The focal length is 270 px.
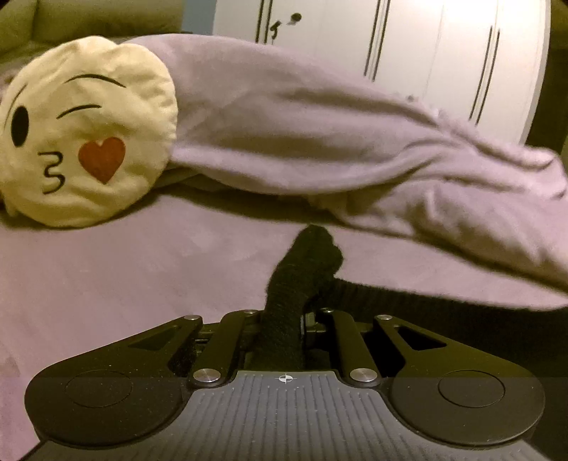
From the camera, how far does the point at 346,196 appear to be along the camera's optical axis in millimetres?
352

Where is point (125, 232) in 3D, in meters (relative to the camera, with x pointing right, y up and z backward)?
(-0.190, 0.002, -0.282)

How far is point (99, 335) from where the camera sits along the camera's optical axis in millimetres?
177

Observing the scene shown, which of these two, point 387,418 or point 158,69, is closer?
point 387,418

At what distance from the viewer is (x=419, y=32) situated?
1.20 metres

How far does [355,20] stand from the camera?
51.17 inches

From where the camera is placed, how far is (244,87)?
29.4 centimetres

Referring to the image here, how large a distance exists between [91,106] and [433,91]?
1.90m

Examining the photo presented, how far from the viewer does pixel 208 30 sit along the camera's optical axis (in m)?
1.55

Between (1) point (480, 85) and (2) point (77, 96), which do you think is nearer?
(2) point (77, 96)

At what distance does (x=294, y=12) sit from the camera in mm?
1371

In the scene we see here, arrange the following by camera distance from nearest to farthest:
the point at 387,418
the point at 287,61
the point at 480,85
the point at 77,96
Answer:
1. the point at 387,418
2. the point at 77,96
3. the point at 287,61
4. the point at 480,85

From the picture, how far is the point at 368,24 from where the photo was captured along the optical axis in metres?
1.29

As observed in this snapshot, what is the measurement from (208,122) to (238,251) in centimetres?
16.8

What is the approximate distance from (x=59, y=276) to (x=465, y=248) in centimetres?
52.1

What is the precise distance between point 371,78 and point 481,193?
157.2cm

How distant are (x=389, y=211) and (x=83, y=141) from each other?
0.40 metres

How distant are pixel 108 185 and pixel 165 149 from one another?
0.08 m

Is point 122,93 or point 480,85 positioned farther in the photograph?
point 480,85

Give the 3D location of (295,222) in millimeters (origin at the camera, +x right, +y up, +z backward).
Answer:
(15, 15, -351)

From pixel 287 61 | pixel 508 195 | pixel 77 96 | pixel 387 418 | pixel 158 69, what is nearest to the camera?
pixel 387 418

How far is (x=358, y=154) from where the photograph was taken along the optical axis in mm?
325

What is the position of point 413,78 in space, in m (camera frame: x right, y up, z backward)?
(0.868, 1.041, -1.411)
